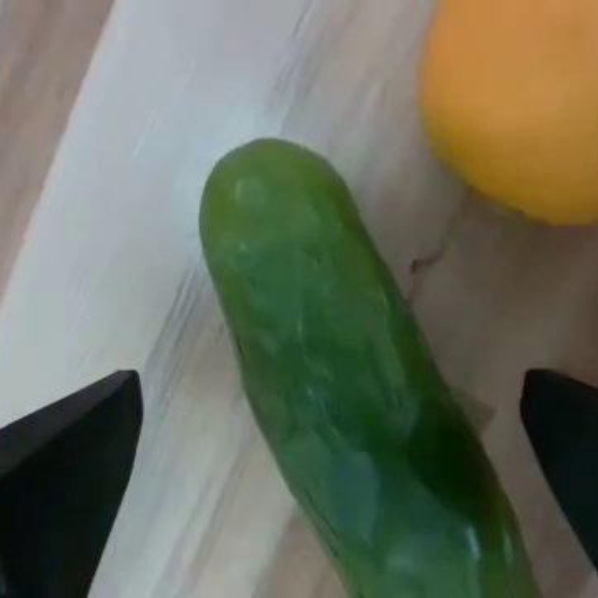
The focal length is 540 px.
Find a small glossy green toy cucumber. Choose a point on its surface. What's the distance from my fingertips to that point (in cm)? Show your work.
Where the fingertips would meet: pixel (332, 398), depth ≈ 11.0 cm
Small glossy green toy cucumber: pixel (367, 431), depth ≈ 10.7 cm
Ahead = object depth - fingertip depth = 10.7 - 11.0 = -0.3 cm
Right of the fingertips ≈ 0.7 cm
Down from the fingertips ≈ 0.6 cm
Distance = sqrt(ahead^2 + right^2 + down^2) = sqrt((-0.3)^2 + 0.7^2 + 0.6^2) = 1.0 cm
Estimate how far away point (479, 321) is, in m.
0.135
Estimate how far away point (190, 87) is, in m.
0.134
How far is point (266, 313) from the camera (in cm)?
10.7
